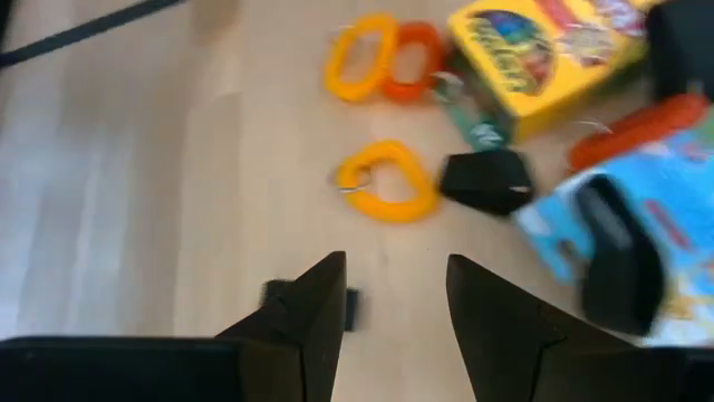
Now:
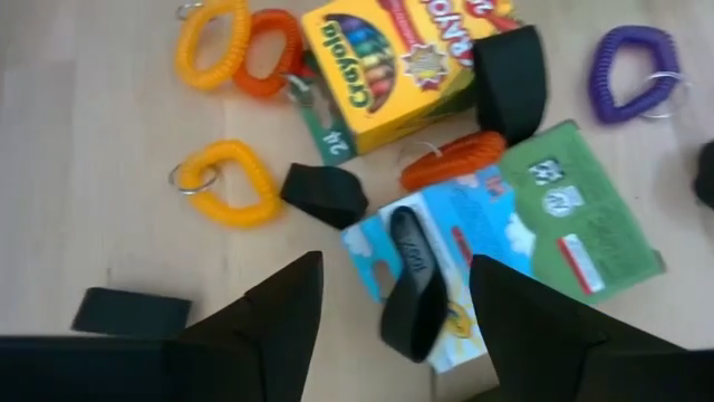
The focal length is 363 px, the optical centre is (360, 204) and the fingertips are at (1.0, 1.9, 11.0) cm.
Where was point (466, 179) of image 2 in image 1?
[655, 149]
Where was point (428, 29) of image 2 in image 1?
[582, 7]
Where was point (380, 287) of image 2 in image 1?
[569, 267]
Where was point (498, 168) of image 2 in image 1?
[692, 134]
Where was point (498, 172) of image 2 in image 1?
[693, 138]
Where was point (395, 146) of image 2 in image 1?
[550, 133]
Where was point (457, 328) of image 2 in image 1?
[674, 309]
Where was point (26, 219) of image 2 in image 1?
[209, 226]
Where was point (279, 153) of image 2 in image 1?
[428, 151]
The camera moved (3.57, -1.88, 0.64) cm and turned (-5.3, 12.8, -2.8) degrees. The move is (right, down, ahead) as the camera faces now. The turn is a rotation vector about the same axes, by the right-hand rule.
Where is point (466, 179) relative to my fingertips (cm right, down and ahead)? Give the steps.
Same point in image 1: (655, 149)
Lens distortion: small
With the camera's turn undone = (655, 149) rotated by (5.3, -12.8, 2.8) degrees = (545, 135)
Disparity in x = 545 - 466 = 79 px
Pixels from centre = 545 - 360 = 185 px
Depth = (focal length · move right - pixels from centre · move ahead) / disparity = (363 · 3.57 - 185 · 0.64) / 79 = (1295.91 - 118.4) / 79 = 1177.51 / 79 = 14.9 cm
Right of the camera = (x - centre x) · depth / focal length = (466 - 360) · 14.9 / 363 = 4.4 cm
Down from the camera = (y - centre y) · depth / focal length = (179 - 204) · 14.9 / 363 = -1.0 cm
From the fingertips = (right, down, depth) - fingertips = (4.4, -1.0, 14.9) - (1.0, 1.9, 11.0) = (3.4, -2.9, 3.9) cm
If I closed now, would that point be between the fingertips? no
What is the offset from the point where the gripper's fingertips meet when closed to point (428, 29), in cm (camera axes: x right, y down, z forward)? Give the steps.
Same point in image 1: (582, 7)
Lens distortion: small
With the camera's turn undone = (582, 7) rotated by (5.3, -12.8, 2.8) degrees = (500, -6)
Disparity in x = 500 - 428 = 72 px
Pixels from centre = 500 - 360 = 140 px
Depth = (focal length · move right - pixels from centre · move ahead) / disparity = (363 · 3.57 - 140 · 0.64) / 72 = (1295.91 - 89.6) / 72 = 1206.31 / 72 = 16.8 cm
Right of the camera = (x - centre x) · depth / focal length = (428 - 360) · 16.8 / 363 = 3.1 cm
Down from the camera = (y - centre y) · depth / focal length = (29 - 204) · 16.8 / 363 = -8.1 cm
From the fingertips = (right, down, depth) - fingertips = (3.1, -8.1, 16.8) - (1.0, 1.9, 11.0) = (2.1, -10.0, 5.8) cm
If I closed now, would that point be between the fingertips? no
